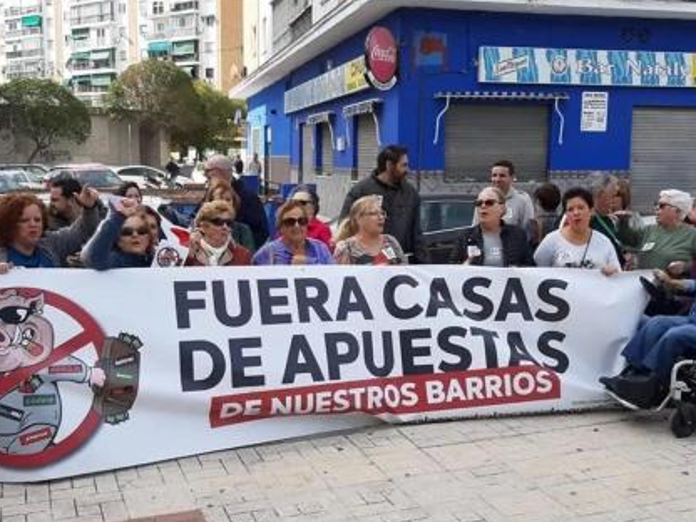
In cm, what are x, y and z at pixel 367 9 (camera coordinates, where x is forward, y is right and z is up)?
(1552, 35, 464)

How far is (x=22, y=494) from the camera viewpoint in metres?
4.37

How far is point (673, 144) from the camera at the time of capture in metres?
17.7

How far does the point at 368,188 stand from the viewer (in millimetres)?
6980

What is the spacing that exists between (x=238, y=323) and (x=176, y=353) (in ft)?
1.42

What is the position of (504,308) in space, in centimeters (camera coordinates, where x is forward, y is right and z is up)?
(580, 107, -33)

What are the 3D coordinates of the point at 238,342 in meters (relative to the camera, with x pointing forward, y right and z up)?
(5.11, -0.67, -0.50)

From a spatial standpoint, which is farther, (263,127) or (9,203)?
(263,127)

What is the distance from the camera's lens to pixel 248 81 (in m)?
33.0

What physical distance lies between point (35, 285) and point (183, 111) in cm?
5003

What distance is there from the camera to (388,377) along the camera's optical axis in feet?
17.9

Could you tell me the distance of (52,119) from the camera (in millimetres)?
46658

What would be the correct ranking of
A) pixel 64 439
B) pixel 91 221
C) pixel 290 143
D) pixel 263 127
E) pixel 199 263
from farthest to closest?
pixel 263 127, pixel 290 143, pixel 91 221, pixel 199 263, pixel 64 439

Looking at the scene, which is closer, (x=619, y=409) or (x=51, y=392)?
(x=51, y=392)

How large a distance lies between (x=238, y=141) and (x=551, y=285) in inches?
2377

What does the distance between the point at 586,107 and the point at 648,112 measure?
1.51 metres

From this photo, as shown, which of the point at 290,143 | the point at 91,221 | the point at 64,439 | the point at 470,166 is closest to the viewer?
the point at 64,439

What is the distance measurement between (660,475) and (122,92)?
52.1m

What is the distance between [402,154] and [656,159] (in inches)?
482

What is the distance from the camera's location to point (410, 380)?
5498 mm

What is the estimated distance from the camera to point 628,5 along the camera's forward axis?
51.8ft

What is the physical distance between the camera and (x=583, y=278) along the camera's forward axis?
5.96 meters
